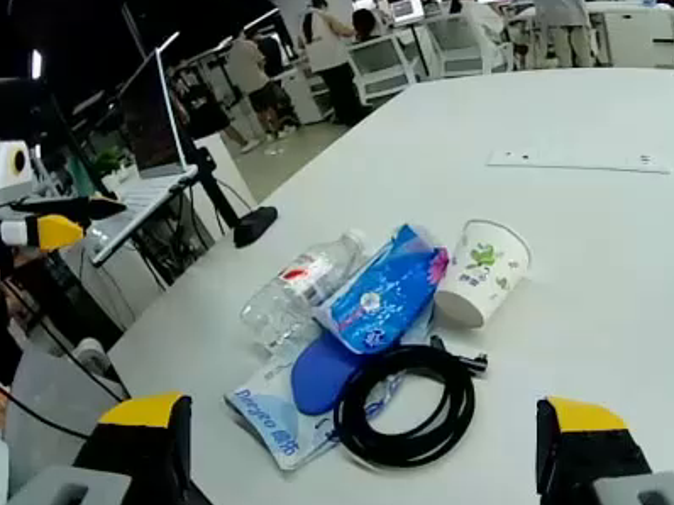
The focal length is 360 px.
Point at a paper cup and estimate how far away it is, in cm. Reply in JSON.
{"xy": [491, 258], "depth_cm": 29.4}
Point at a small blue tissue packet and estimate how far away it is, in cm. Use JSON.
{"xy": [370, 312], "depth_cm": 33.3}
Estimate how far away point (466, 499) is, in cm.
18.6
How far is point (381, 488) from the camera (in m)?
0.214
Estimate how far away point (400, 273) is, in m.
0.352
